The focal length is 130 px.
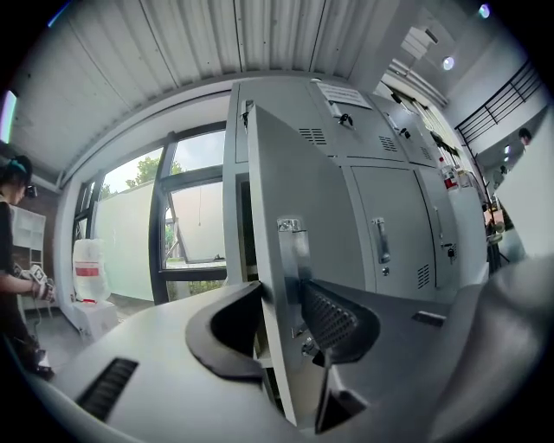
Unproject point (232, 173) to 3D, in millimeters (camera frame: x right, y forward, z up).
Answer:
(-106, 280, 103)

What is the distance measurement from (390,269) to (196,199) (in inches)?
51.85

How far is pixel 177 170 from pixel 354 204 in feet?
5.018

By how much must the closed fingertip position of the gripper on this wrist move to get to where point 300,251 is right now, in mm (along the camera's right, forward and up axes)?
(11, 1, 25)

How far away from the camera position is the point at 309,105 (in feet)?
1.145

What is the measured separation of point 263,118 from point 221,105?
1.486 m

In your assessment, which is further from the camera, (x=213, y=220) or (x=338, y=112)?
(x=213, y=220)

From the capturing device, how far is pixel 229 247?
24.6 cm

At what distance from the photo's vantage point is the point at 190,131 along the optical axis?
1.178m

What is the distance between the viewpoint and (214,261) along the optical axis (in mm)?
949

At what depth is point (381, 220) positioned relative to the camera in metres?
0.276

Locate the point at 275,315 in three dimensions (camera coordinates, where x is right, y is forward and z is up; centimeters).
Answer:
(-0.2, 8.9, -7.6)

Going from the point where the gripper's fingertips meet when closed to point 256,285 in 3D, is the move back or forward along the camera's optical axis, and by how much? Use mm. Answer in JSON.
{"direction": "back", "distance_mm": 20}

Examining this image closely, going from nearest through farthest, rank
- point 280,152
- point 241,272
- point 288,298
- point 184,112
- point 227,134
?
point 288,298, point 280,152, point 241,272, point 227,134, point 184,112

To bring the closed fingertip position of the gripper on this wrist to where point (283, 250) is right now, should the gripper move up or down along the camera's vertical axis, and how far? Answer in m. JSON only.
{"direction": "up", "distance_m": 0.027}

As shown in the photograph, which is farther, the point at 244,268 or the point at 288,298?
the point at 244,268

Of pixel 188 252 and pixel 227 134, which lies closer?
pixel 227 134

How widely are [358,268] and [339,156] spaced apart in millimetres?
277

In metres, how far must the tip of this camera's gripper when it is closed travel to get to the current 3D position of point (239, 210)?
0.191

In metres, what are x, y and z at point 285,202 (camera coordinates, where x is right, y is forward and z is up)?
(0.006, 0.117, 0.014)

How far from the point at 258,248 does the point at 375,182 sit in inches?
14.07

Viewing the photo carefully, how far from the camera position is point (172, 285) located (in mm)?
873

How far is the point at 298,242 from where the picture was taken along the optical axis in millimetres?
111

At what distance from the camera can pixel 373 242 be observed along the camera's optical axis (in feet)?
0.866

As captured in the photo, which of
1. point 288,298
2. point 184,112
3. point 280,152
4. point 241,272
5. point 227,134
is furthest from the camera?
point 184,112

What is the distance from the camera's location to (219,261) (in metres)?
0.951

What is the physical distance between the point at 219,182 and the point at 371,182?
3.692 ft
